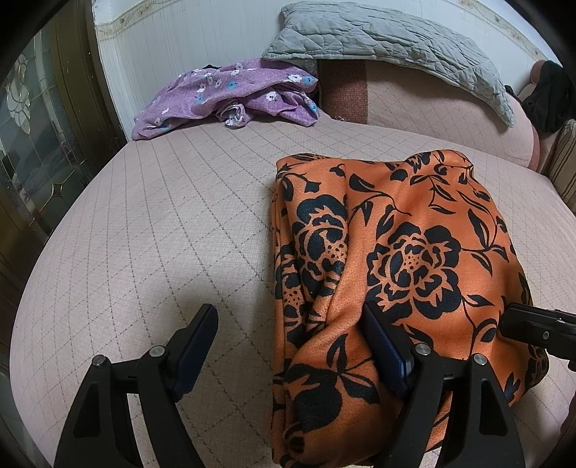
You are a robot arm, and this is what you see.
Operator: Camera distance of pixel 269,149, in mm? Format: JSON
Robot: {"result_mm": 340}
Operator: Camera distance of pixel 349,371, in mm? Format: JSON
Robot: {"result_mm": 82}
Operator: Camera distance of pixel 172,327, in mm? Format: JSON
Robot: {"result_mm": 159}
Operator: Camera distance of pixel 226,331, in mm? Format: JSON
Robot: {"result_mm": 158}
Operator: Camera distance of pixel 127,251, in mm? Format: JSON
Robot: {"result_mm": 217}
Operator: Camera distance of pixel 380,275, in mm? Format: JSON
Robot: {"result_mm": 121}
